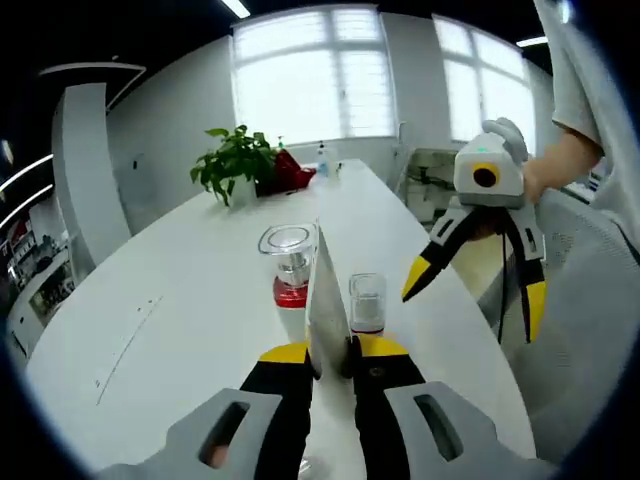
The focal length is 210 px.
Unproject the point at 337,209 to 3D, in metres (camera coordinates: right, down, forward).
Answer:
(0.040, -0.096, 0.657)

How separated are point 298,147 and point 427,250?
2.259 metres

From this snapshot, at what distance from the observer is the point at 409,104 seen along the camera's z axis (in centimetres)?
188.4

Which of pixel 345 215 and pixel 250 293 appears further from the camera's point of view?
pixel 345 215

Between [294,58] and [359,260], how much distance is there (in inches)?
96.57

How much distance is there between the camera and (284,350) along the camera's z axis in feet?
0.301

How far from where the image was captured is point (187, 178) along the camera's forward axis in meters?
2.231

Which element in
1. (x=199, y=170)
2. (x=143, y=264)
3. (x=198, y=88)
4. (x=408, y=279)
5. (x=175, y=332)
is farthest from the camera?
(x=198, y=88)

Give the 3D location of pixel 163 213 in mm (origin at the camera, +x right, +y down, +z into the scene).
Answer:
(-2336, -388, 2414)

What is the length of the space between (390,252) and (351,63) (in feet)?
7.788

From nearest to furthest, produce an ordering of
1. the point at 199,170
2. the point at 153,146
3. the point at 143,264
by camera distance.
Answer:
the point at 143,264
the point at 199,170
the point at 153,146

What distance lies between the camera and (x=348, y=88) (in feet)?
6.154

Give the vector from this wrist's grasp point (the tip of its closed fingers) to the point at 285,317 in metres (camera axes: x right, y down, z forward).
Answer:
(-0.026, 0.007, 0.024)

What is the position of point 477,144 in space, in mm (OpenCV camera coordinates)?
(143, -90, 146)

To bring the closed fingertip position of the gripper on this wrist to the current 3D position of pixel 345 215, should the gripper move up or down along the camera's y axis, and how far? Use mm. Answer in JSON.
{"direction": "up", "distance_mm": 121}

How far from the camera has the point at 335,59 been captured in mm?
1700

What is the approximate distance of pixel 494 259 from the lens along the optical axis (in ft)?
4.860

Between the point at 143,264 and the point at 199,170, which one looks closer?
the point at 143,264

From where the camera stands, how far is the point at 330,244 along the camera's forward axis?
1.527ft

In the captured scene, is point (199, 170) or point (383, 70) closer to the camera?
point (199, 170)

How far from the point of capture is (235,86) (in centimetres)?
178.9

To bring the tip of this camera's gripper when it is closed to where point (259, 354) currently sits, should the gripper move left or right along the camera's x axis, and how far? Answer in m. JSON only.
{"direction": "left", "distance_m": 0.080}

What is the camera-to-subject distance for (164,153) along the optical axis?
6.700 feet

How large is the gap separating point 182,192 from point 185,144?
64.2 centimetres

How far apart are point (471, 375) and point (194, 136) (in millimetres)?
2907

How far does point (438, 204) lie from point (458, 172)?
2.306 m

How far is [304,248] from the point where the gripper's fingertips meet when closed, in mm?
47
